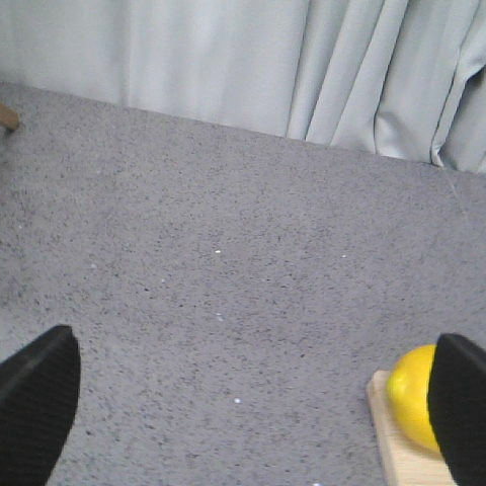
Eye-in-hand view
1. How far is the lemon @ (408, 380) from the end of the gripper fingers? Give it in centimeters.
~22.1 cm
